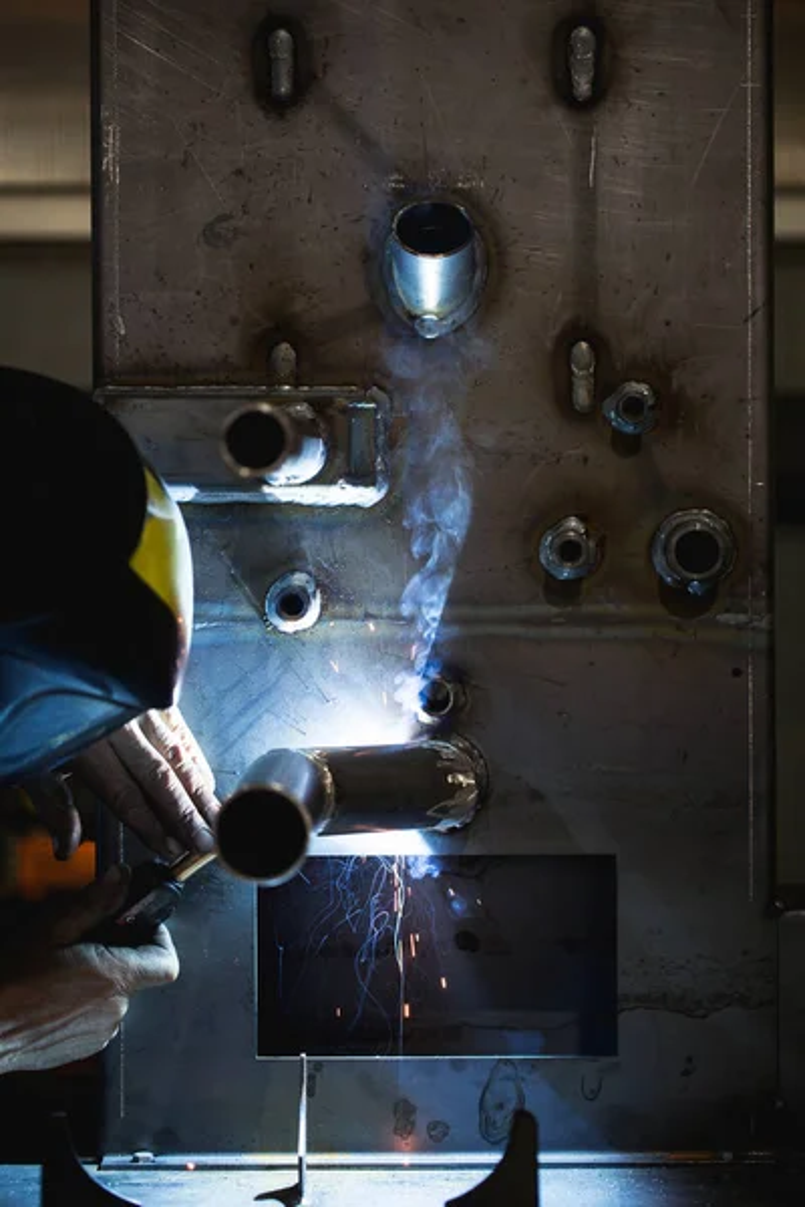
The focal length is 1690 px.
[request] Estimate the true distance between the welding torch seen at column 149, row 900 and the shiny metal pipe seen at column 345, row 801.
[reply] 7.5 in
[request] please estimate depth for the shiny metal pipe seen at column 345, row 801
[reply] 42.1 in
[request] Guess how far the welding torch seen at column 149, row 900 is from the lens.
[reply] 46.1 in
